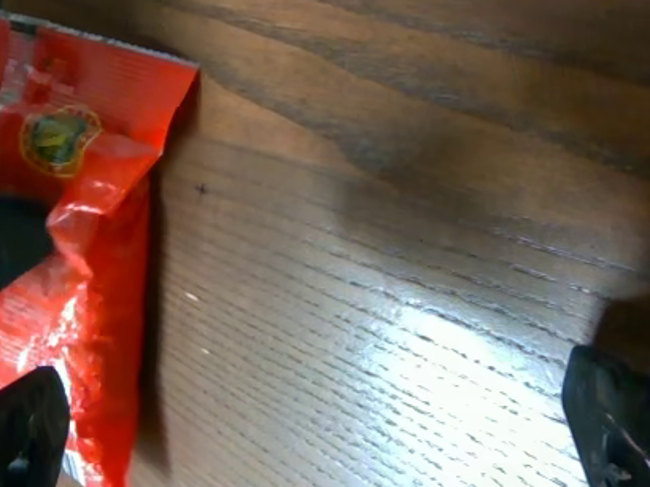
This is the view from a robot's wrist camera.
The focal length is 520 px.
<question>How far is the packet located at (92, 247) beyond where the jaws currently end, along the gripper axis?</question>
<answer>Around 65 mm.</answer>
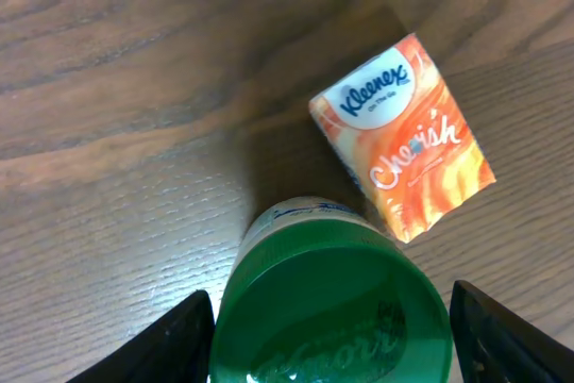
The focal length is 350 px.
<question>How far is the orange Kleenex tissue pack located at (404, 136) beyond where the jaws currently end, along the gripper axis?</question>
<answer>Around 68 mm.</answer>
